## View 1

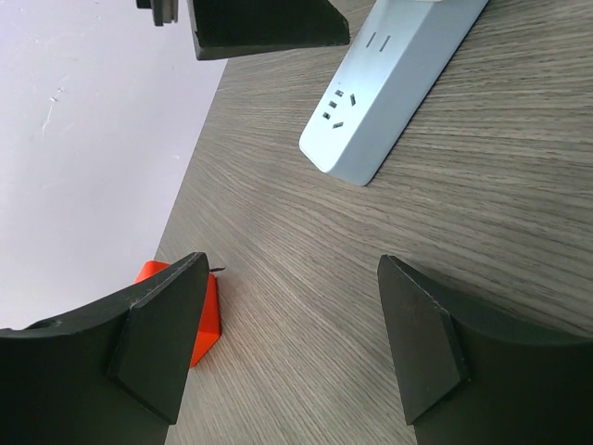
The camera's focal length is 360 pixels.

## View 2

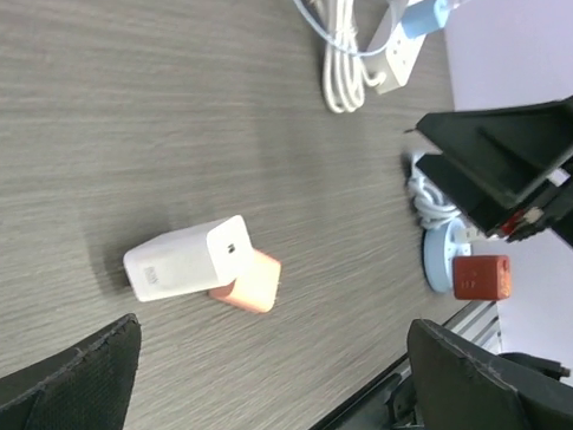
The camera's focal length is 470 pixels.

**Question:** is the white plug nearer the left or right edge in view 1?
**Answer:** Right.

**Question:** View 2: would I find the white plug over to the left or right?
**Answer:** Right.

